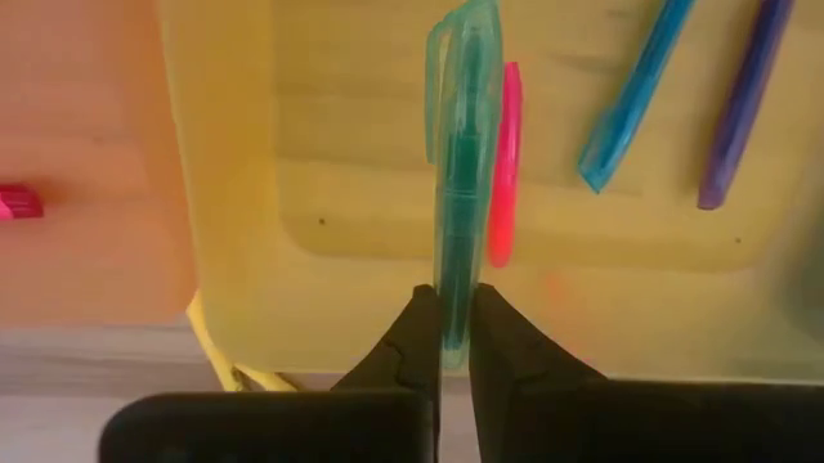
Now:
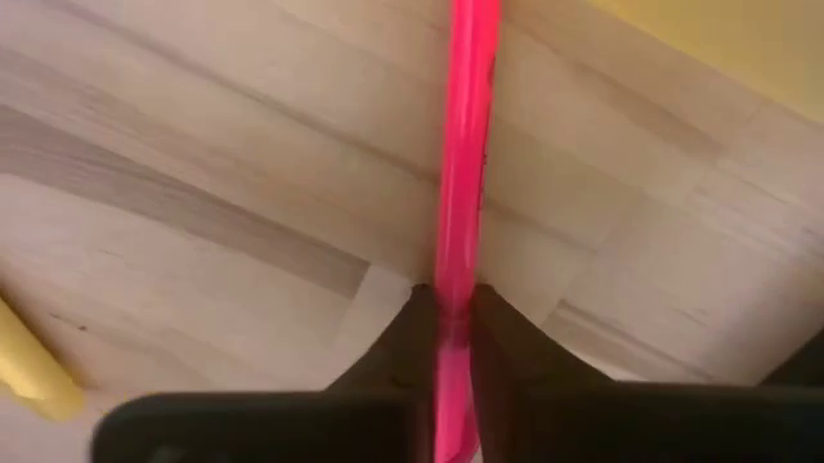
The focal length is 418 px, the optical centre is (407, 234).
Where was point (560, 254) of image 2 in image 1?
[616, 350]
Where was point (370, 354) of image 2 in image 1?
on the gripper
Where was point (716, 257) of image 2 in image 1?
[686, 330]
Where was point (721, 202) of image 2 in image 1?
[679, 311]
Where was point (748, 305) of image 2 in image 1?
[710, 342]
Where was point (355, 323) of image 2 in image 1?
hidden
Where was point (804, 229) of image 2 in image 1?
[719, 308]
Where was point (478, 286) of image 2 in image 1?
on the gripper
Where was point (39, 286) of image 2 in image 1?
hidden
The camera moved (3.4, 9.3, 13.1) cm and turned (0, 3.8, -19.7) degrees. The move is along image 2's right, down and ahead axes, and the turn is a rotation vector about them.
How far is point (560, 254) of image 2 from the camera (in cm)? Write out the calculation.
In image 1: (616, 350)
Lens distortion: small
With the camera's turn undone = (616, 350) rotated by (0, -3.8, 19.7) degrees = (534, 404)
Disparity in y = 404 − 254 = 150 px
Pixels from centre = 404 − 234 = 170 px
Depth = (focal length × move down − pixels from centre × move ahead) ÷ disparity = (418 × 9.3 − 170 × 13.1) ÷ 150 = (3887.4 − 2227) ÷ 150 = 1660.4 ÷ 150 = 11.1 cm
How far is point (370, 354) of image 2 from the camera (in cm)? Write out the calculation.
In image 1: it moves with the camera, so can't triangulate
Depth ≈ 6.8 cm
